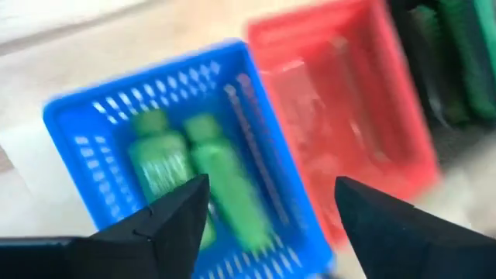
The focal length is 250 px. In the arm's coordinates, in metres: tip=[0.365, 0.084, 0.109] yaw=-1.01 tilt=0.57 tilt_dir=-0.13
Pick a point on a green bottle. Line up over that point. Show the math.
Green bottle: pixel (215, 159)
Going straight down, the gripper lands at: (226, 177)
Gap right in the image ≈ -0.007 m
Gap up in the image ≈ 0.013 m
Image right, in the arm's axes = (cos(yaw), sin(yaw)) = (cos(-1.01), sin(-1.01)) = (0.532, -0.847)
Image up, in the arm's axes = (-sin(yaw), cos(yaw)) = (0.847, 0.532)
Move = gap right × image right + gap up × image up = -0.007 × (0.532, -0.847) + 0.013 × (0.847, 0.532) = (0.007, 0.013) m
Goal = tip + move = (0.365, 0.084) + (0.007, 0.013) = (0.372, 0.097) m
Length of the move = √(0.007² + 0.013²) = 0.015 m
Lined up before the move (within 0.02 m)? 0.015 < 0.02, so yes
